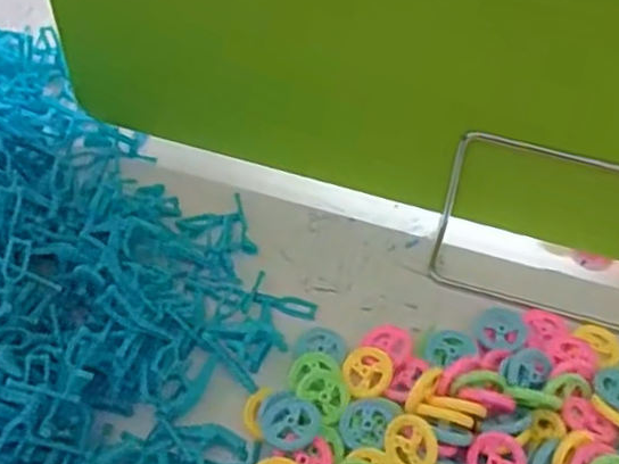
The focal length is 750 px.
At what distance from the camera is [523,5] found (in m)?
0.49

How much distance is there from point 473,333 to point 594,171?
14.3cm

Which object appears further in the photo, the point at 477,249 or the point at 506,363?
the point at 477,249

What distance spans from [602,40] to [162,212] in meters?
0.31

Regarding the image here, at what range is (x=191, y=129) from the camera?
20.64 inches

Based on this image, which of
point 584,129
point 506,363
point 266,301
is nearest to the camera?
point 506,363

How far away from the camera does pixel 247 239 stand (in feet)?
1.57

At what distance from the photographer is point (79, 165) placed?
50.8 cm

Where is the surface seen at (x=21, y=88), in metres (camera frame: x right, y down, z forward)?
(-0.200, -0.100, 0.527)

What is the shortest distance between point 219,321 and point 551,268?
0.21 metres

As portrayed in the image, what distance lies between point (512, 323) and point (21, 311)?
0.28 meters

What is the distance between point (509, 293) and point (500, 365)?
2.59 inches

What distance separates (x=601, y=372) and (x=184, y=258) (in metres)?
0.25

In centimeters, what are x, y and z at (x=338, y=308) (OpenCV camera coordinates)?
(1.8, 4.6, 45.3)

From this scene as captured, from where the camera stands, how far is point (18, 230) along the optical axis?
16.59 inches

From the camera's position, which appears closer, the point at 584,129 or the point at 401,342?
the point at 401,342

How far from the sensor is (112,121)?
1.702 ft

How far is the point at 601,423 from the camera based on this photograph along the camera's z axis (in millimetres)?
387

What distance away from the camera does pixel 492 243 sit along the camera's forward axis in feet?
1.59

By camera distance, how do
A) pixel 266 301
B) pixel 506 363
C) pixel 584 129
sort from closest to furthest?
pixel 506 363 → pixel 266 301 → pixel 584 129

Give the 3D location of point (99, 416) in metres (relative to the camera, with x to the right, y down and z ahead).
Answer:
(-0.110, 0.097, 0.396)

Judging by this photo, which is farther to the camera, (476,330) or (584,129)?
(584,129)

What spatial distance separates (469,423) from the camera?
38.6cm
